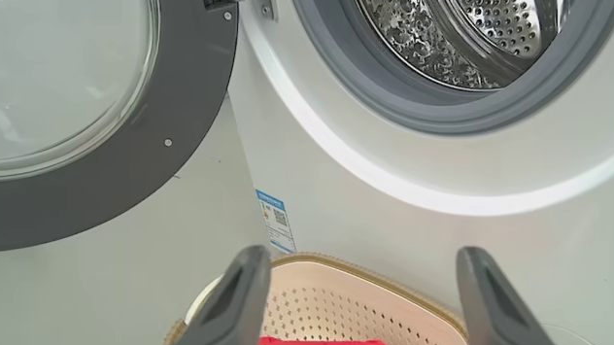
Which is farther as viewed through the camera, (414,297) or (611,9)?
(414,297)

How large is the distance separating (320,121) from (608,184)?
12.33 inches

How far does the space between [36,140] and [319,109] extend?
28.3 centimetres

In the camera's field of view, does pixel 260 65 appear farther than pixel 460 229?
Yes

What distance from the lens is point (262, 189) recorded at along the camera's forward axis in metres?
0.69

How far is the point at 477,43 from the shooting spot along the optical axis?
29.22 inches

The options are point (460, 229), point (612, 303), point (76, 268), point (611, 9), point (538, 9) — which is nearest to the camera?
point (611, 9)

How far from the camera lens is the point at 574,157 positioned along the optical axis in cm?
38.2

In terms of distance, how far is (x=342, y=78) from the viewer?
1.674 ft

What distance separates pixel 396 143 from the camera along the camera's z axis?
0.50 m

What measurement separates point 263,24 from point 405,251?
0.30 meters

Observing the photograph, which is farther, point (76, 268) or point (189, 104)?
point (76, 268)

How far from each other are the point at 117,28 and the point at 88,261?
1.866ft

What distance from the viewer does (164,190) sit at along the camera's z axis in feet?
3.53

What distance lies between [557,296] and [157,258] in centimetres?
67.8

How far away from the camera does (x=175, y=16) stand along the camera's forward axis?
1.635 feet

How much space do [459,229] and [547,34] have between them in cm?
38.5

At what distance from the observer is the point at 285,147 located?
2.008ft

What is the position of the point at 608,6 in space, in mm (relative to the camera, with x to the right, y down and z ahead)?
(206, -114, 329)

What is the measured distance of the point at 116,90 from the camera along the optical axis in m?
0.48

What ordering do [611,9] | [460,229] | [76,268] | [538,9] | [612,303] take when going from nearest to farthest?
[611,9] → [612,303] → [460,229] → [538,9] → [76,268]

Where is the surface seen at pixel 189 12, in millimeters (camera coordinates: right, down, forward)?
(-114, -154, 509)

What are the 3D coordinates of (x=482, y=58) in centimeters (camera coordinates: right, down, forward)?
(26.4, -16.9, 73.3)
